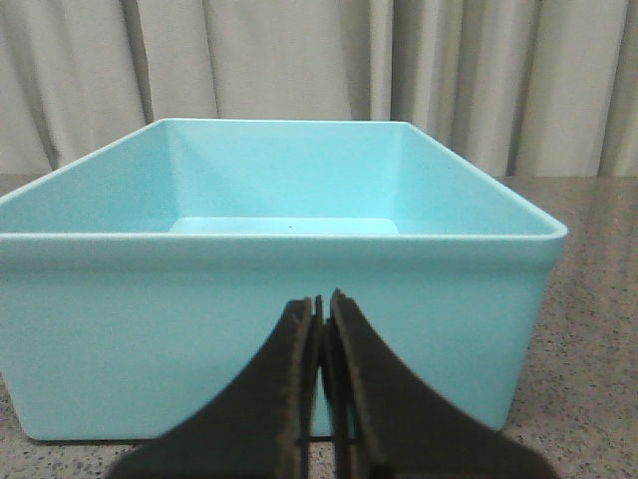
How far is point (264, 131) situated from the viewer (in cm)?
47.6

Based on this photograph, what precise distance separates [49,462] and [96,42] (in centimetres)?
53.7

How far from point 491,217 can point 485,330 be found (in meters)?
0.074

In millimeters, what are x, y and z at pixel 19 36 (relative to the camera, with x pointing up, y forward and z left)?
(231, 629, 384)

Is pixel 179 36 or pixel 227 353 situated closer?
pixel 227 353

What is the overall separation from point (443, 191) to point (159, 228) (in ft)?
0.824

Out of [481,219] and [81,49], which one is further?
[81,49]

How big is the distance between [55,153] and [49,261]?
0.579 m

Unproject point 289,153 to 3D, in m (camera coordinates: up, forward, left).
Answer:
(0.063, 0.483, 0.030)

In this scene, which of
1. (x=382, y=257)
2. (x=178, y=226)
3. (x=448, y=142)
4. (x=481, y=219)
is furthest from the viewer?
(x=448, y=142)

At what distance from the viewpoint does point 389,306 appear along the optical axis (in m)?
0.195

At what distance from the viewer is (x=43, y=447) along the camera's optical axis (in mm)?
216

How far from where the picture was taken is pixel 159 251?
181mm

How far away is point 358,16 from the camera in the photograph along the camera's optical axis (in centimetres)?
65.7

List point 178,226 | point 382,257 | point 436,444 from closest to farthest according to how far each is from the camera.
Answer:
point 436,444 < point 382,257 < point 178,226

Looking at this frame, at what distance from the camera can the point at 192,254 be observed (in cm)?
18.2

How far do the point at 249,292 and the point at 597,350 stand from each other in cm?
22.4

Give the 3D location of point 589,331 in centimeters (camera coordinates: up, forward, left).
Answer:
(-7.2, 31.2, -17.1)

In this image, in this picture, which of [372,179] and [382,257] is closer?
[382,257]

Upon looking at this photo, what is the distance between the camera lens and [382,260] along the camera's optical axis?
0.609 feet

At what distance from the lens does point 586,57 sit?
0.663m

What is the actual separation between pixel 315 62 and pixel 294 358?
23.65 inches

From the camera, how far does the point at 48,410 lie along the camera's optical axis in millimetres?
209
